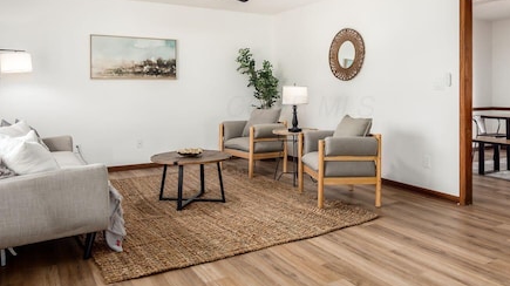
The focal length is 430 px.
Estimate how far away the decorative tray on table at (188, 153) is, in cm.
427.7
